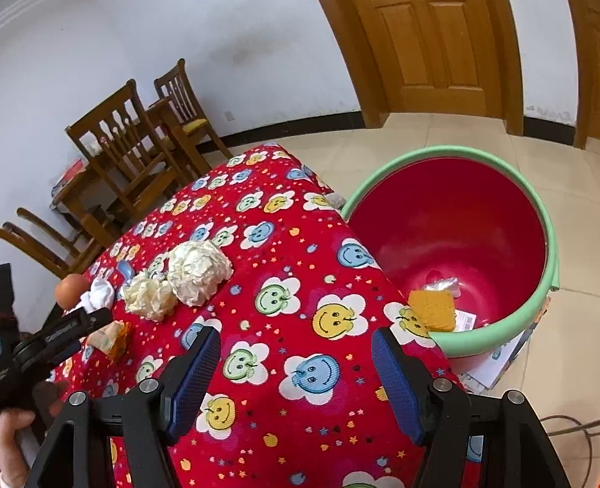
<question>How far does pixel x=193, y=204 lie from the point of view of this shot, in centimeters?</question>
<answer>40.0</answer>
<question>Pixel x=413, y=124 and pixel x=521, y=312: which one is nearer to the camera?</question>
<answer>pixel x=521, y=312</answer>
<question>Distance between pixel x=193, y=204 and pixel x=308, y=165 please
Use centimeters.</question>
<answer>120.5</answer>
<question>Quick one: pixel x=308, y=165 or pixel x=138, y=226, which is farther out from the camera?</question>
<answer>pixel x=308, y=165</answer>
